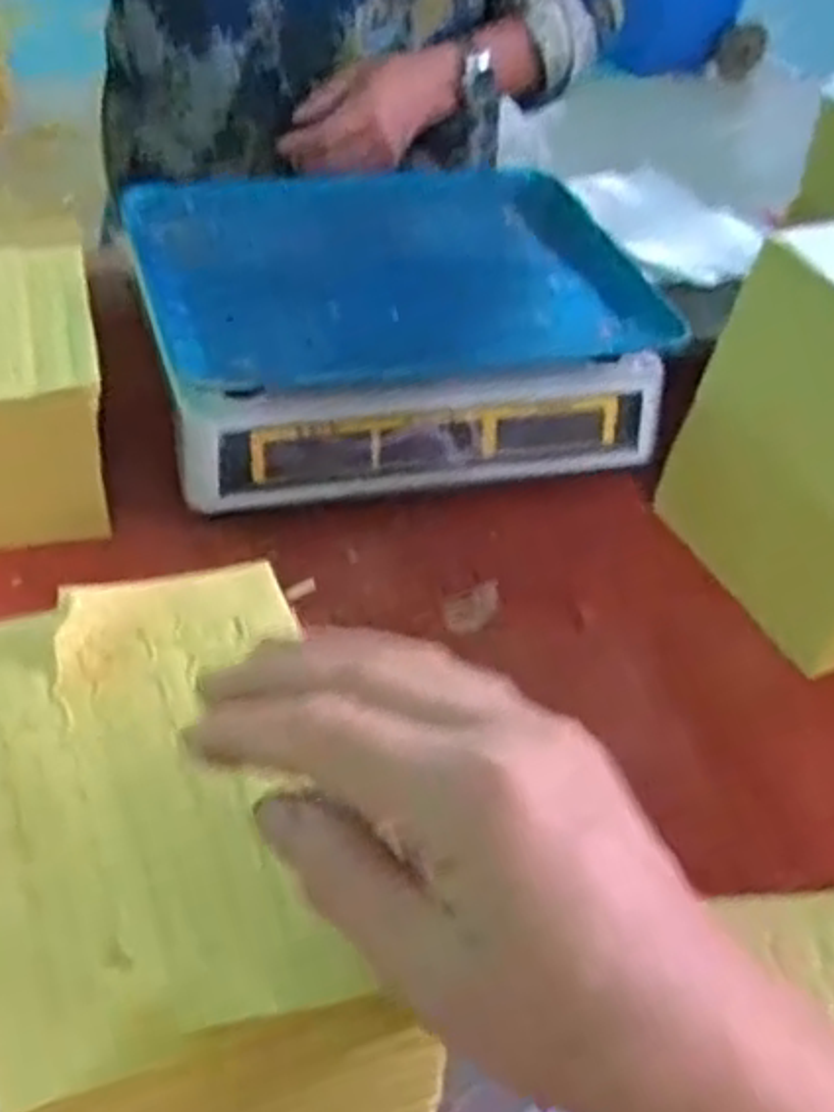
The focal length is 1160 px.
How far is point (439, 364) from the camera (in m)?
0.755
